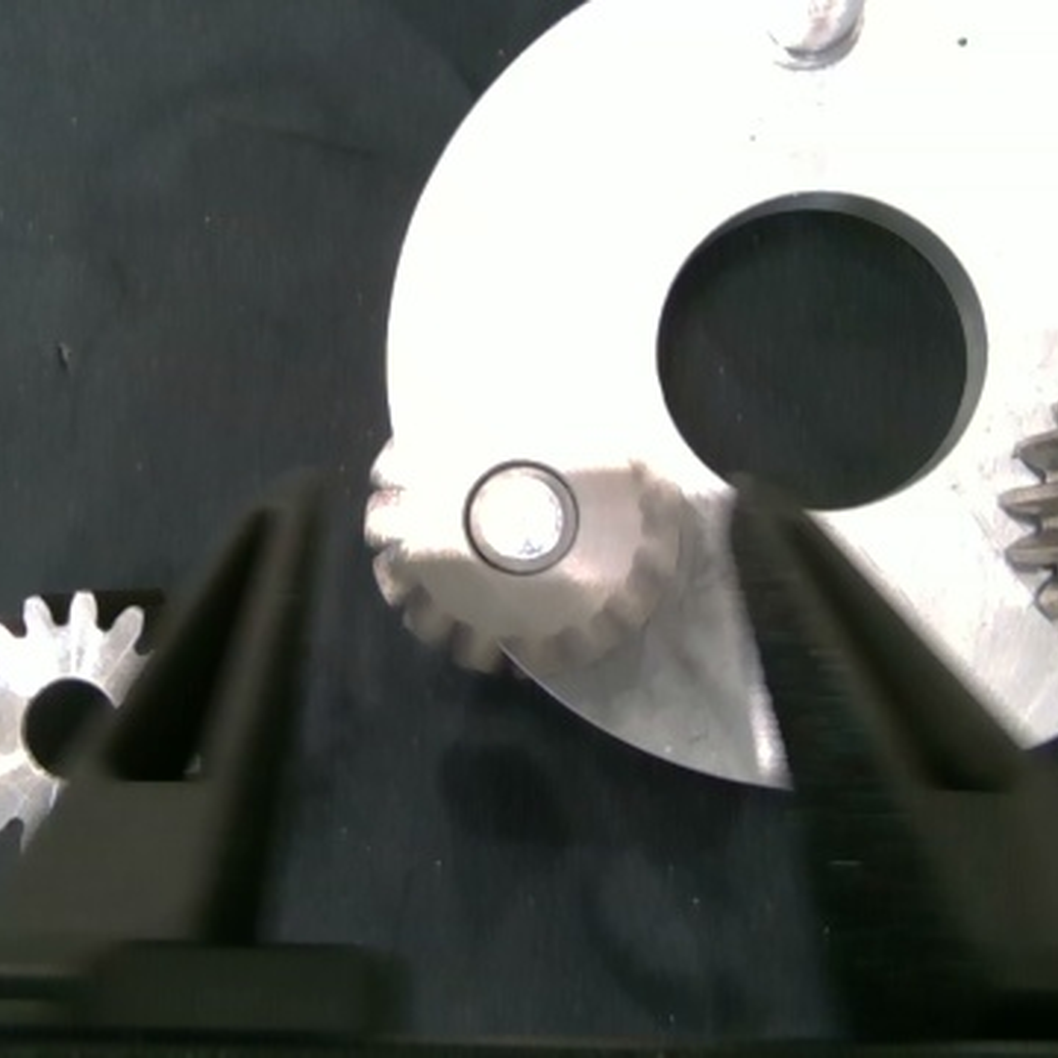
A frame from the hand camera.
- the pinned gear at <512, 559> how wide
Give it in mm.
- Just about 25 mm.
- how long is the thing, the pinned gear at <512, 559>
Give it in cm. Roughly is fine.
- Somewhere around 4 cm.
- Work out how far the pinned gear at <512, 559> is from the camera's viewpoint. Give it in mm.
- The depth is 122 mm.
